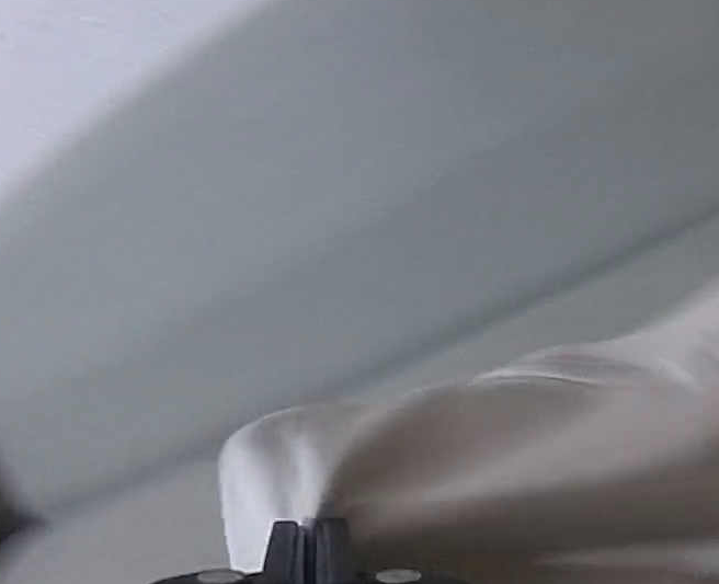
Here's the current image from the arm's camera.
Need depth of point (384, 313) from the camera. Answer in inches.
Seen from the camera, point (384, 313) lies at a depth of 23.5 inches.
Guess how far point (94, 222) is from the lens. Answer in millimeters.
Looking through the camera, point (94, 222) is about 645 millimeters away.
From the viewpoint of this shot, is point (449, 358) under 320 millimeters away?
No
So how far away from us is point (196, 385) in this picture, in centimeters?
The camera is separated from point (196, 385) by 66.2 centimeters.
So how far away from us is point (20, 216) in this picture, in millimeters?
From the lens, point (20, 216) is about 675 millimeters away.
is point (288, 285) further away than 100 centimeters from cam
No
